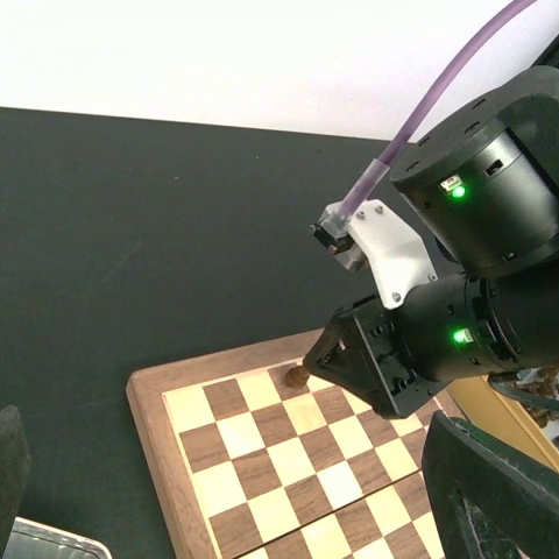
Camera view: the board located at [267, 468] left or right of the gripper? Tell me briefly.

The board located at [267, 468] lies to the gripper's right.

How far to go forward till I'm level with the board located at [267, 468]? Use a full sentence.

Depth-wise, along the approach, the board located at [267, 468] lies in front of the fingers by 17.2cm.

